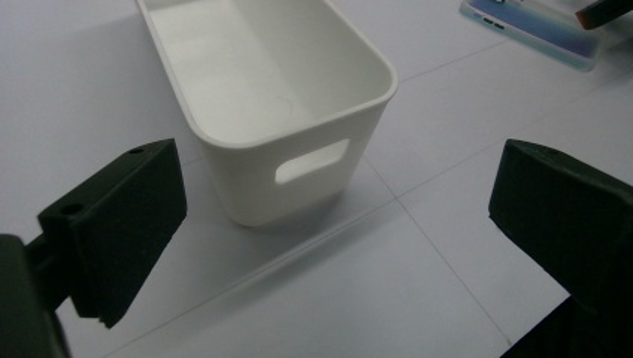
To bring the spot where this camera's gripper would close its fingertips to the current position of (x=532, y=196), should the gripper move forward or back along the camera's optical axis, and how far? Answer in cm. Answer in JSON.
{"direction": "back", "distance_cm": 2.9}

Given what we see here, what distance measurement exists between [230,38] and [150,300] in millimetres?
233

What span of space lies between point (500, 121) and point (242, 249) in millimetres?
238

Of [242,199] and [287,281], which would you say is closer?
[242,199]

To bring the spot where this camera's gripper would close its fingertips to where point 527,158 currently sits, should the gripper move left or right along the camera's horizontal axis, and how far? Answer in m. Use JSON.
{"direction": "right", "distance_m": 0.047}

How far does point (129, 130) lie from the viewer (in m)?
0.238

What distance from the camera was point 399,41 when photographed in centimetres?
32.4

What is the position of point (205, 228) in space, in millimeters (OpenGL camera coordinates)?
(-70, -31, -203)

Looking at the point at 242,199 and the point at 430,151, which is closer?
the point at 242,199

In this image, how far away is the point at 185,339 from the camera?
170mm

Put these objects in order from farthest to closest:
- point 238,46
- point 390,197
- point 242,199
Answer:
point 238,46
point 390,197
point 242,199

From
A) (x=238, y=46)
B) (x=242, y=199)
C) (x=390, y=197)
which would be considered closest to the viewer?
(x=242, y=199)

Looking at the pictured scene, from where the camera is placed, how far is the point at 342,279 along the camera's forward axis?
7.65 inches

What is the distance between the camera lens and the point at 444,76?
0.988ft

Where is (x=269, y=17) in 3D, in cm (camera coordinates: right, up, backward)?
(-3.8, 13.1, -26.1)

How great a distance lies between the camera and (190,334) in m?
0.171

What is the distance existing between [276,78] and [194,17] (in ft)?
0.375

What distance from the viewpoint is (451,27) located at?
0.344 m

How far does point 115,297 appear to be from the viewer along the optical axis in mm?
65

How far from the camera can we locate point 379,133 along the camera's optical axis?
0.258 metres

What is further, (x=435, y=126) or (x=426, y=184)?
(x=435, y=126)

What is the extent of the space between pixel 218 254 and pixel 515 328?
0.181 metres

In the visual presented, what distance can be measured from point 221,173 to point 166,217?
2.47 inches

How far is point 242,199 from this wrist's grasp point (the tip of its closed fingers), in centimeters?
7.4

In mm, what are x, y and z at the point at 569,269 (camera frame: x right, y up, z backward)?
(55, -20, -70)

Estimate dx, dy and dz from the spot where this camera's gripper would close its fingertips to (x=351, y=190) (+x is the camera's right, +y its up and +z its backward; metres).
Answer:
(0.020, -0.012, -0.120)

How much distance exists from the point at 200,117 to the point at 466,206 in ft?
0.681
